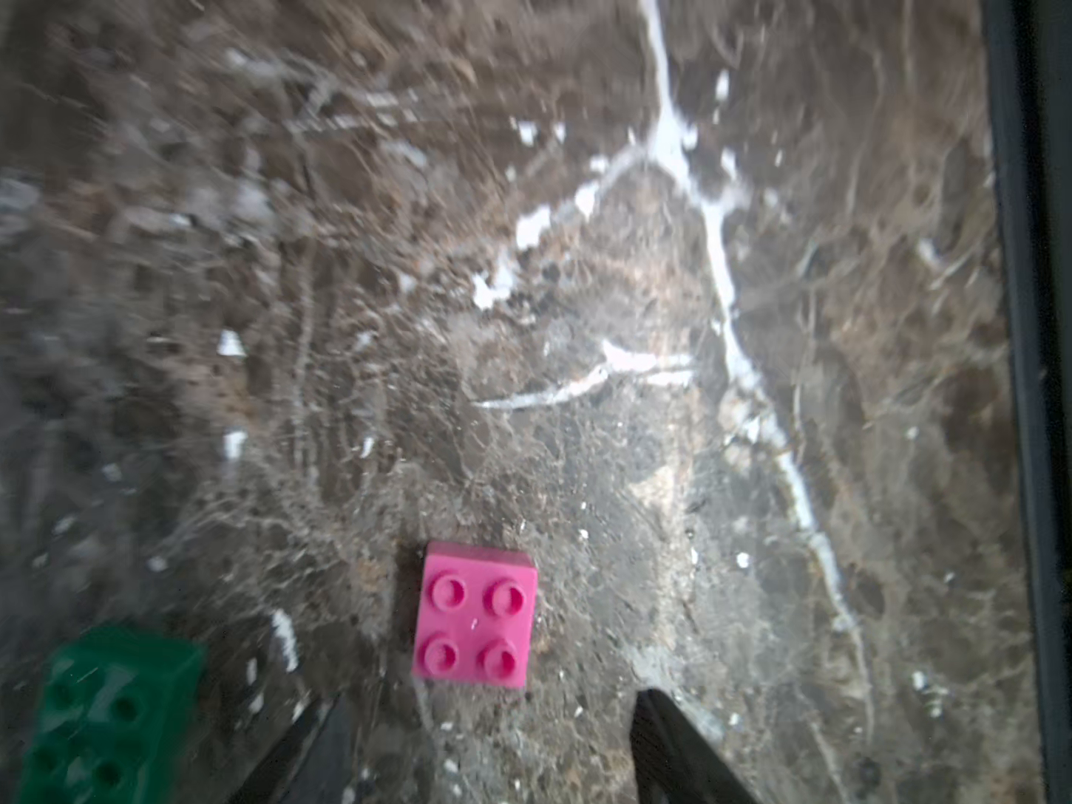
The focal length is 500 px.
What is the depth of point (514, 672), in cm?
13.4
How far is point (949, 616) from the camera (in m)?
0.167
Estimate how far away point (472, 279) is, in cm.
15.7
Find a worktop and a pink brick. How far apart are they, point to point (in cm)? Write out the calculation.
Worktop: at (551, 305), depth ~ 15.9 cm
Pink brick: at (472, 612), depth ~ 13.7 cm
Difference in the image plane ~ 8.8 cm
Depth difference = 15.9 - 13.7 = 2.2 cm
Straight-line distance = sqrt(difference in the image plane**2 + depth difference**2) = sqrt(8.8**2 + 2.2**2) = 9.1 cm
